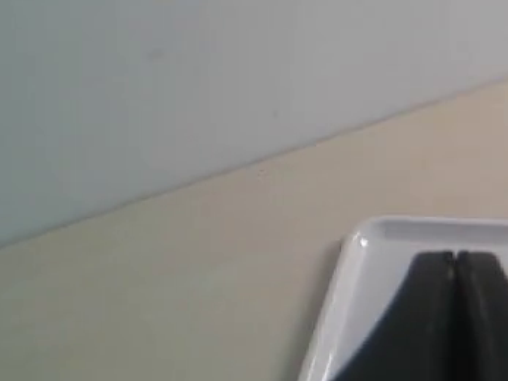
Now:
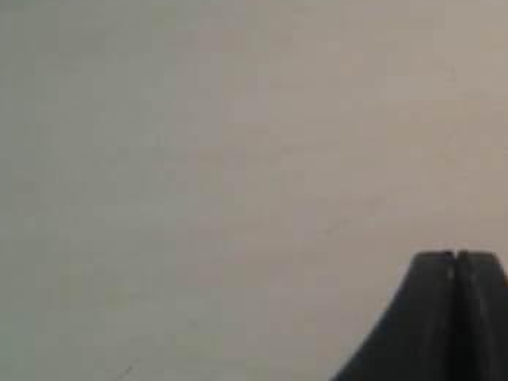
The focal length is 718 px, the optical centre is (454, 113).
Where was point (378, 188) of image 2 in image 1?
out of view
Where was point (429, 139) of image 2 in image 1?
out of view
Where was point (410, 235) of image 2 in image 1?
out of view
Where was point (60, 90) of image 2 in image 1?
out of view
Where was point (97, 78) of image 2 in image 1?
out of view
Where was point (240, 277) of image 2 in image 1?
out of view
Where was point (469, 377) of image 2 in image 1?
on the gripper
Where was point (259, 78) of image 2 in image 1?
out of view
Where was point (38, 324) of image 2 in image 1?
out of view
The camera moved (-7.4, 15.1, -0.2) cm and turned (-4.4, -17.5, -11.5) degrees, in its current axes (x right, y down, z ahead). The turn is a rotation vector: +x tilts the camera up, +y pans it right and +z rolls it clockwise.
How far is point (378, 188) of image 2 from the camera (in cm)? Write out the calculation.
Match in image 1: out of view, so can't triangulate
Depth ≈ 39.9 cm
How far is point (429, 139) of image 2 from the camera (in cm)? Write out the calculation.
Match in image 1: out of view, so can't triangulate
Depth ≈ 43.2 cm
